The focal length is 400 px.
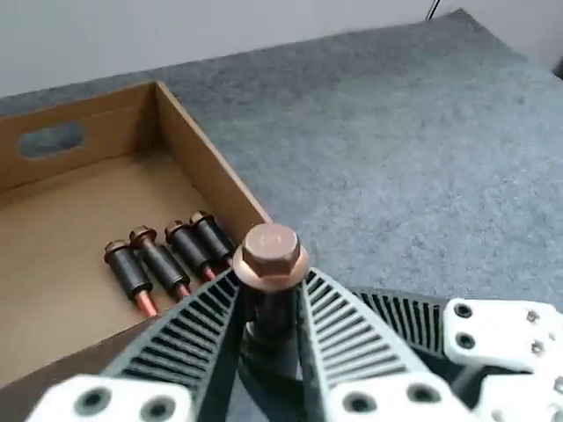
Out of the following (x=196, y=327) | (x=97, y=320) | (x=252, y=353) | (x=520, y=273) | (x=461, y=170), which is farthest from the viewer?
(x=461, y=170)

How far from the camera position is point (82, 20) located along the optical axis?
0.371 metres

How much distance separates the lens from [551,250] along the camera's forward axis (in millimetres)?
348

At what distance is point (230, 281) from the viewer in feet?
0.377

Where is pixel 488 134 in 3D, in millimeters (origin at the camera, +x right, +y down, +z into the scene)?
(236, -79, 442)

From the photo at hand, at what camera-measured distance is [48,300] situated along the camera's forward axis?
248 mm

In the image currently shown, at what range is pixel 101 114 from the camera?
0.306 meters

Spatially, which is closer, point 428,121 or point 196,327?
point 196,327

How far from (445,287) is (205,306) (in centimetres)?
26.1

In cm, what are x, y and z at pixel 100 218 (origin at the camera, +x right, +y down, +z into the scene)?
(-12.6, 0.9, 29.1)

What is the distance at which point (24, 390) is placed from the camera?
18.2 centimetres

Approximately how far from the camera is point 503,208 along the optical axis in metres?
0.370

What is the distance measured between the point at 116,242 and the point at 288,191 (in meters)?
0.145

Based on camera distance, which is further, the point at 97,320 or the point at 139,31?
the point at 139,31

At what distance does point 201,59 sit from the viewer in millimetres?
461

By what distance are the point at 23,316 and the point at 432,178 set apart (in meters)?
0.345

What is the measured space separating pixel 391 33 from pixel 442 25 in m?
0.104

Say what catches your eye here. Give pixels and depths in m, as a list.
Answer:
- bolt (270, 253): 0.108 m
